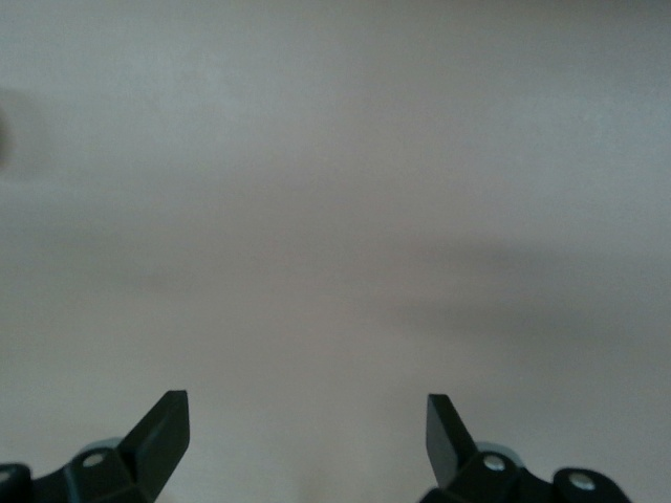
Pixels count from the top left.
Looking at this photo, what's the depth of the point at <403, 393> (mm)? 598 mm.
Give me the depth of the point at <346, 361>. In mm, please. 590 mm.
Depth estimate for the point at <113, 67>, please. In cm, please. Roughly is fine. 51 cm.
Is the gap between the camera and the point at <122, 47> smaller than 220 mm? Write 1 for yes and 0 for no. 0
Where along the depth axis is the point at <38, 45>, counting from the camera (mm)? 508 mm.
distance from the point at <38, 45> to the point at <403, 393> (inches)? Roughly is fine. 27 in.
